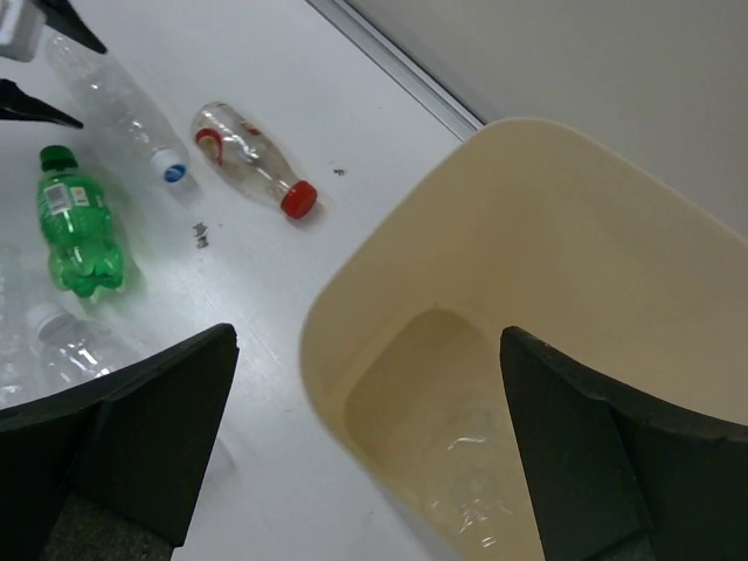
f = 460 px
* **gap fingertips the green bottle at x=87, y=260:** 37.6 cm
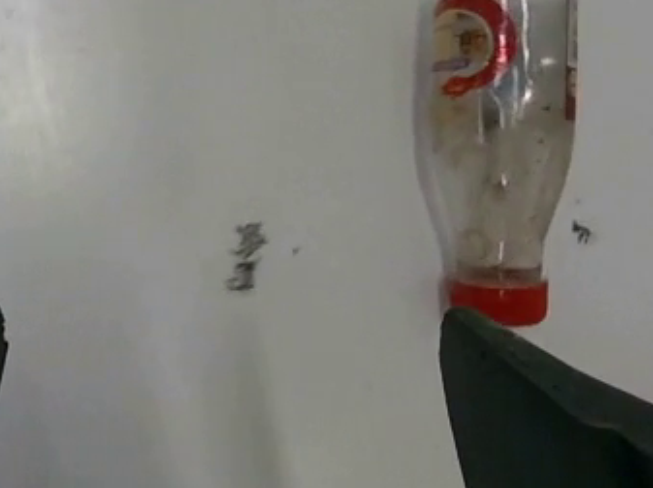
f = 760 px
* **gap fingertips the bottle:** 19.7 cm
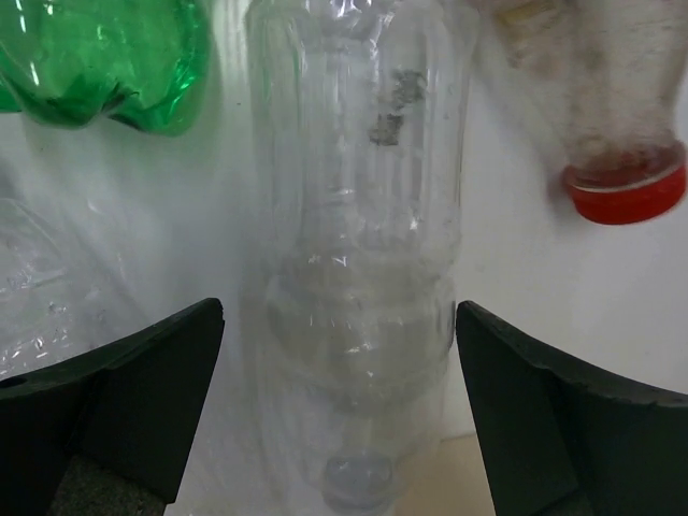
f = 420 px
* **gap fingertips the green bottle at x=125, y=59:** 9.5 cm
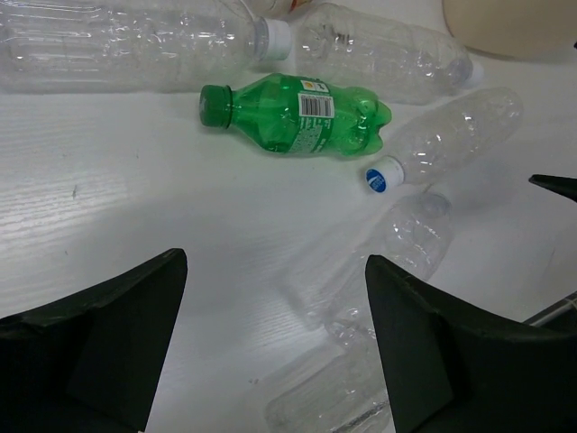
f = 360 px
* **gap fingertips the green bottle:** 14.8 cm
